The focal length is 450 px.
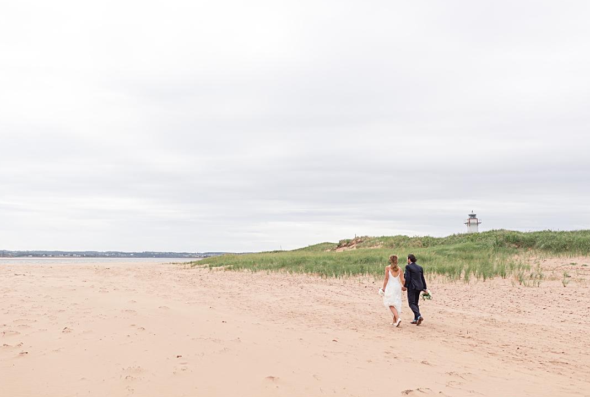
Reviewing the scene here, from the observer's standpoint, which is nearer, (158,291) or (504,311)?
(504,311)

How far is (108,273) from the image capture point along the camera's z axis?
26.4 metres

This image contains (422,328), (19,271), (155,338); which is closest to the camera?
(155,338)

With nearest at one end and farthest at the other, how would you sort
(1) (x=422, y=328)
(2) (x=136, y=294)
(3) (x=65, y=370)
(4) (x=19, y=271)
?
(3) (x=65, y=370) < (1) (x=422, y=328) < (2) (x=136, y=294) < (4) (x=19, y=271)

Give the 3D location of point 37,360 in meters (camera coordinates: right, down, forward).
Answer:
(-3.92, 2.48, 6.83)

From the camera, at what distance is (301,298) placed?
595 inches

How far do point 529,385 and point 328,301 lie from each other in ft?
28.2

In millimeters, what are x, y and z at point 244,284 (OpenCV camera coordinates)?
(-2176, 3773, 19368)

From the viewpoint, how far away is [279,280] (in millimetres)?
20663

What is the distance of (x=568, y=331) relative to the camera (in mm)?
9993

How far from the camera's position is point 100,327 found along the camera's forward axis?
9102 mm

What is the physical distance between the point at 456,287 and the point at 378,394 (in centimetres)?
1265

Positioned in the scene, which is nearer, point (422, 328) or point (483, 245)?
point (422, 328)

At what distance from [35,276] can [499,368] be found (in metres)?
22.3

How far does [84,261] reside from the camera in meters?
55.5

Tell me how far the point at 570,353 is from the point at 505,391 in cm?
326

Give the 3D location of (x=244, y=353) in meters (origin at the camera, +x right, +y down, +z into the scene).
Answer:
(-0.84, 2.58, 7.36)

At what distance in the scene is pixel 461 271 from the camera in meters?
20.1

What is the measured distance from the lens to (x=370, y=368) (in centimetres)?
678

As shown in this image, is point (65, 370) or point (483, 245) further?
point (483, 245)

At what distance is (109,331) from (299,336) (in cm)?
376

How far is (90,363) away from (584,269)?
68.1ft

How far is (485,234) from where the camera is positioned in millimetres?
34332
